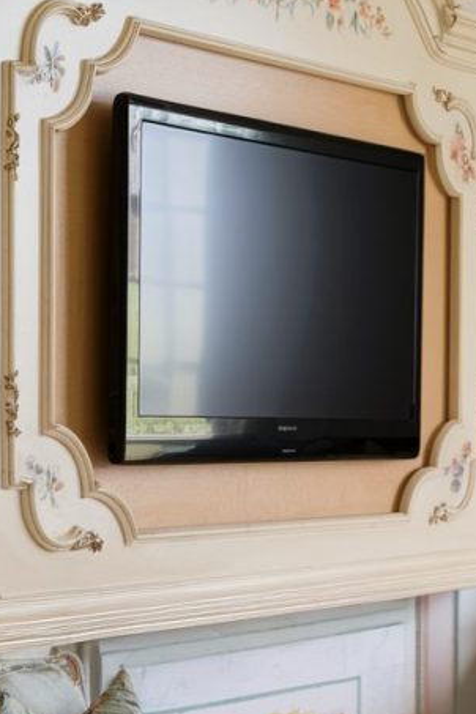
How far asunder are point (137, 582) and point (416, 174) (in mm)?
1357

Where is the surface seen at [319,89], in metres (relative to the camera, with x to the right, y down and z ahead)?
(0.18, -0.60, 4.18)

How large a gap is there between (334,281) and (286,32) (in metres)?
0.56

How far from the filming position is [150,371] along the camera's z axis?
3.62 meters

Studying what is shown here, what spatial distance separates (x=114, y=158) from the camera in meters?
3.57

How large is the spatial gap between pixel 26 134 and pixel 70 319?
0.36m

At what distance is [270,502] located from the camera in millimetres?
4003

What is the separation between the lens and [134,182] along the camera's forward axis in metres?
3.58

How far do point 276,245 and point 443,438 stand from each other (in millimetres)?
807

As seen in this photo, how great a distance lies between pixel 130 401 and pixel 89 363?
0.35 ft

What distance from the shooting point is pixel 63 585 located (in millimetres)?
3448

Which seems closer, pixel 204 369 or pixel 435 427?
pixel 204 369

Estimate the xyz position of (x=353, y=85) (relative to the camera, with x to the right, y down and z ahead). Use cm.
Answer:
(27, -63, 429)

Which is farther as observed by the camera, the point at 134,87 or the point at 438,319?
the point at 438,319

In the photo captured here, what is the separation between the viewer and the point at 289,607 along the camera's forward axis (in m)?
3.93

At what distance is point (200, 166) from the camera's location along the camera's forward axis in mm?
3772

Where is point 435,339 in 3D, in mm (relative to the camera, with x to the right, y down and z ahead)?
(494, -43, 4555)

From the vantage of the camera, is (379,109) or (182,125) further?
(379,109)

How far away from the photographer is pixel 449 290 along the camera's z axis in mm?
4606

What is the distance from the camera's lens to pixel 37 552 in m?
3.40

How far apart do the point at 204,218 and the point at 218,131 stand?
0.18 meters
